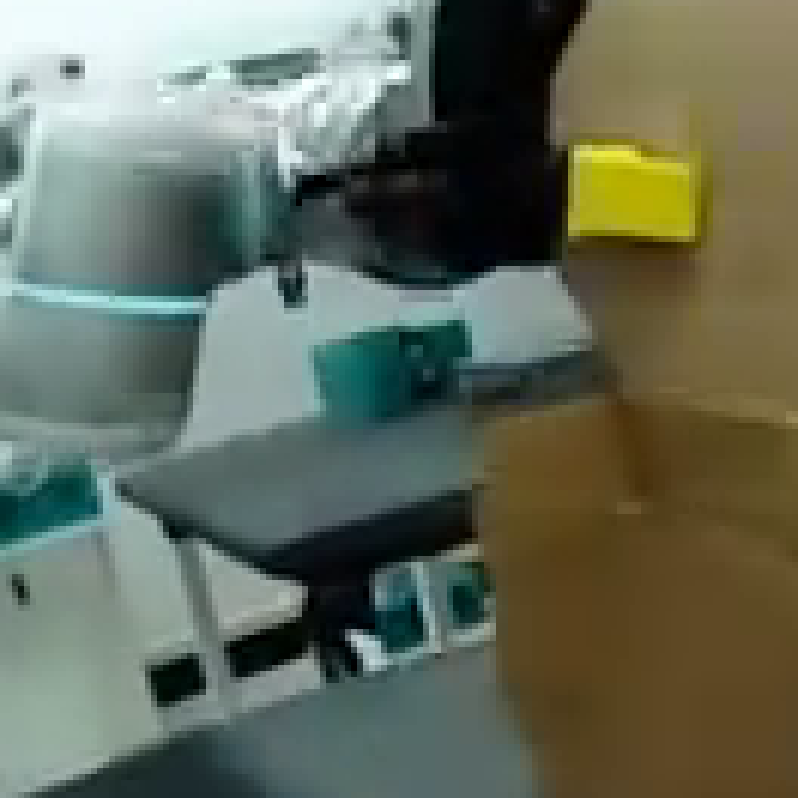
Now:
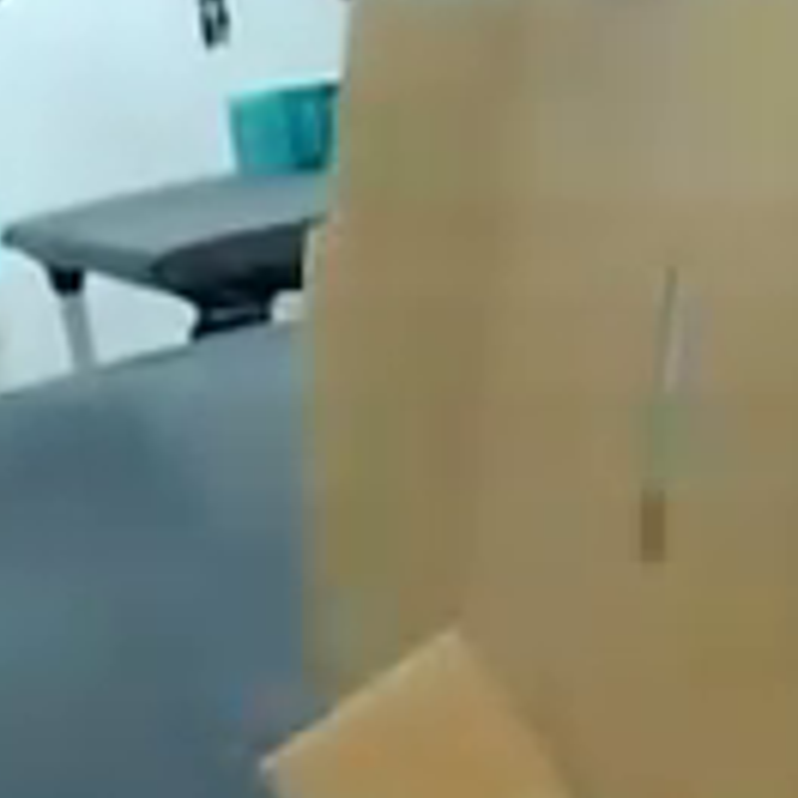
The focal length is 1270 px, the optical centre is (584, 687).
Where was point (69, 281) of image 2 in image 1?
[181, 532]
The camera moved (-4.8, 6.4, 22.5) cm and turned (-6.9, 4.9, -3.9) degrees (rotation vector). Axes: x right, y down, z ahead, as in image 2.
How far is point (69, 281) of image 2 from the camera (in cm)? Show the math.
In image 1: (181, 532)
Lens distortion: too large to triangulate
Depth ≈ 206.0 cm
